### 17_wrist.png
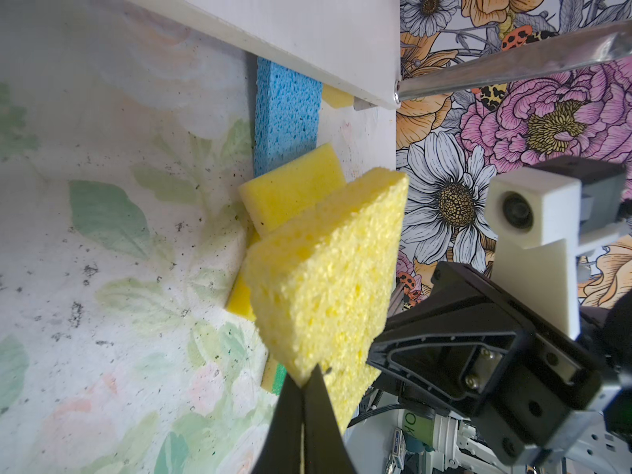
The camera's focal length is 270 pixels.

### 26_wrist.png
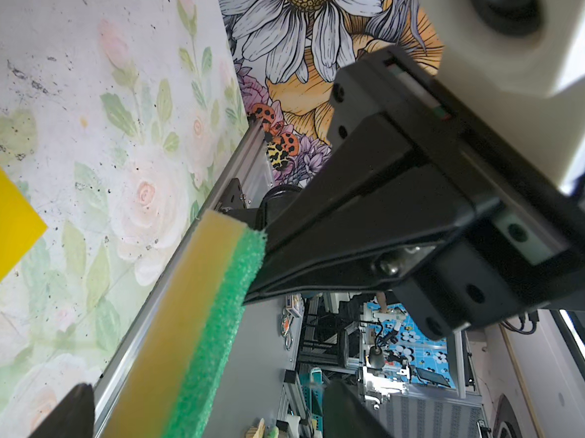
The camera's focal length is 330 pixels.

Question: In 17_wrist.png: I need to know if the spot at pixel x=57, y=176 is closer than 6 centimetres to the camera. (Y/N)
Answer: N.

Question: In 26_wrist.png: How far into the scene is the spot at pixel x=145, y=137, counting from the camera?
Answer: 32.5 centimetres.

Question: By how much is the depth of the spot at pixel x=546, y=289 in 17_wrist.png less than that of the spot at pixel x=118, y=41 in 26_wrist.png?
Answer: 14.1 centimetres.

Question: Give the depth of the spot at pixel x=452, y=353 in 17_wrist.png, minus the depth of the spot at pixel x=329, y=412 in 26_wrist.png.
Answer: 6.9 centimetres.

